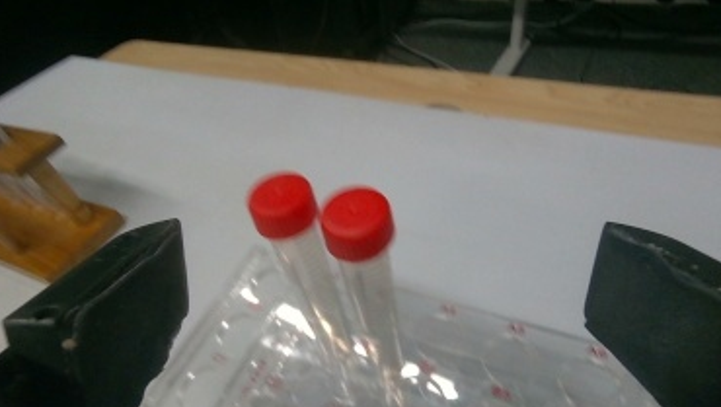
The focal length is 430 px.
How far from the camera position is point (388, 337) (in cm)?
15.0

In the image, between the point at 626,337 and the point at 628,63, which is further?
the point at 628,63

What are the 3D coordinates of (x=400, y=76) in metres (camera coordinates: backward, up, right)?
(-0.462, 0.136, 0.042)

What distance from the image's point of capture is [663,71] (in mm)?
1421

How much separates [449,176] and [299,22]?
4.570 feet

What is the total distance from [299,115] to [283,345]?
277 mm

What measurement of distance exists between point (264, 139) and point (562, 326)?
10.92 inches

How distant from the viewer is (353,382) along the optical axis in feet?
0.480

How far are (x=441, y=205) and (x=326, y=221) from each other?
18.5 cm

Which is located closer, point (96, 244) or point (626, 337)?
point (626, 337)

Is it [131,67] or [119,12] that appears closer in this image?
[131,67]

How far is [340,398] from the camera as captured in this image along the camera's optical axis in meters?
0.143

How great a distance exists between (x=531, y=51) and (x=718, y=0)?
27.20 inches

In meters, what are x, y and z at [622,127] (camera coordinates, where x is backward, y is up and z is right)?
(-0.351, 0.061, 0.211)

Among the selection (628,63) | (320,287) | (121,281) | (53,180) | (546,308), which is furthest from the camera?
(628,63)

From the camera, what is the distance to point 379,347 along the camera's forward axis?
0.150 m

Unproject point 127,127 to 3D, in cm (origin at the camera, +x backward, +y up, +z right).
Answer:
(-43.4, 8.0, -24.4)

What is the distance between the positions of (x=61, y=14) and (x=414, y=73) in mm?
1085

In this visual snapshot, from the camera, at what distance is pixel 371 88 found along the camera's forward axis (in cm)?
45.4

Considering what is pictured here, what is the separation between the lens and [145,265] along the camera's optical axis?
7.1 cm

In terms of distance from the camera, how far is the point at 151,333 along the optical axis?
0.073 meters

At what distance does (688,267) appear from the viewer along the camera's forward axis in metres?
0.069

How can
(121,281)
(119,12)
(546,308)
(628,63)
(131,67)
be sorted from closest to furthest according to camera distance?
1. (121,281)
2. (546,308)
3. (131,67)
4. (119,12)
5. (628,63)
